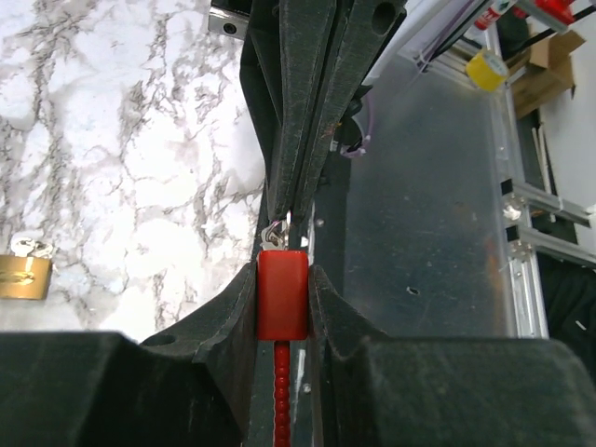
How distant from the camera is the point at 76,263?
1.384 ft

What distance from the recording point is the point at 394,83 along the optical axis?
0.76 m

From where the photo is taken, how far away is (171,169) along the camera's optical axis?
0.50 m

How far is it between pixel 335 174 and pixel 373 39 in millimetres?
499

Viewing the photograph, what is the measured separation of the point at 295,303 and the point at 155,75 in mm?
531

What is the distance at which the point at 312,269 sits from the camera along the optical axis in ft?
0.44

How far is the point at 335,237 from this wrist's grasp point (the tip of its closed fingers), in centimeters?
43.6

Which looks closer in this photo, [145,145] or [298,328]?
[298,328]

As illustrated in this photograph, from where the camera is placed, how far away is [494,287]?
694 mm

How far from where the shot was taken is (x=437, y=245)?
2.185 ft

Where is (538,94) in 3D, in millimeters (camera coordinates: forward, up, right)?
(2296, 849, 1516)

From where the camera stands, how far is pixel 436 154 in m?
0.74

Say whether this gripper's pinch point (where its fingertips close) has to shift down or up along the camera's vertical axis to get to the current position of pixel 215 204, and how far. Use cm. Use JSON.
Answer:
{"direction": "up", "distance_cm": 5.2}

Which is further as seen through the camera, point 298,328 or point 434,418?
point 298,328

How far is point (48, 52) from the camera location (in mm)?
485

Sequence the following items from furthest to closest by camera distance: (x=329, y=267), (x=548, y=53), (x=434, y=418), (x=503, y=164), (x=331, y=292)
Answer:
(x=548, y=53) > (x=503, y=164) > (x=329, y=267) > (x=331, y=292) > (x=434, y=418)

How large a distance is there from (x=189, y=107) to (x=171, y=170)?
0.365 feet

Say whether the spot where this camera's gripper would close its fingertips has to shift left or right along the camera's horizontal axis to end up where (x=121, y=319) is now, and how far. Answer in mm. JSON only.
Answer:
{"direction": "left", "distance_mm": 202}

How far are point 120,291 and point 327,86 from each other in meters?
0.40

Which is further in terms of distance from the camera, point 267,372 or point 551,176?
point 551,176

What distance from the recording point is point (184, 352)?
62 millimetres

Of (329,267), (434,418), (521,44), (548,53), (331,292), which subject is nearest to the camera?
(434,418)

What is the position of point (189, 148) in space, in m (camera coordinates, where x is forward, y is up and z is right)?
(0.526, 0.115, -0.160)

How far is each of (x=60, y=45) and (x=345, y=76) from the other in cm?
54.2

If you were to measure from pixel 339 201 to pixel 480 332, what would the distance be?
0.34m

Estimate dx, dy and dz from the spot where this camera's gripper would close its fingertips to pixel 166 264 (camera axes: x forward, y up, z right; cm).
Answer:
(31.3, -2.7, -16.4)

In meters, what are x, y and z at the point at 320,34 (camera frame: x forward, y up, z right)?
(0.119, 0.063, 0.007)
